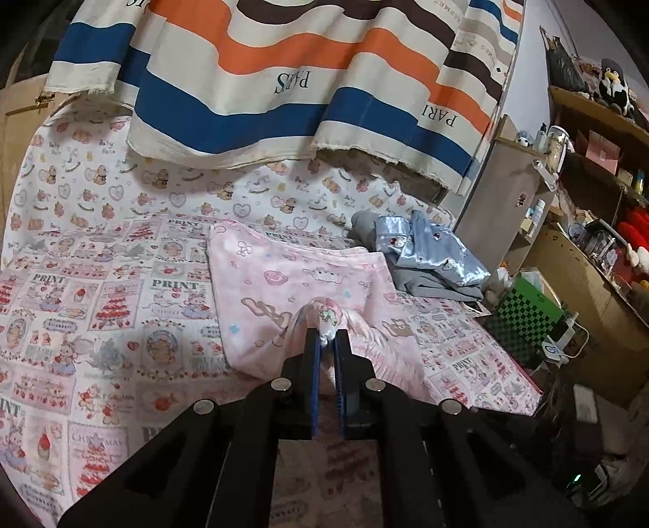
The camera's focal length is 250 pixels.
The pink printed pants located at x=301, y=280 lies at a distance from the checkered box located at x=523, y=308 of about 60 cm.
Of the checkered box located at x=523, y=308 and the pink printed pants located at x=301, y=280, the one sitting further away is the checkered box.
Taking depth into account, the spot at x=511, y=188 and the spot at x=276, y=279 are 73 cm apart.
The spot at x=231, y=198 is at a depth of 43 cm.
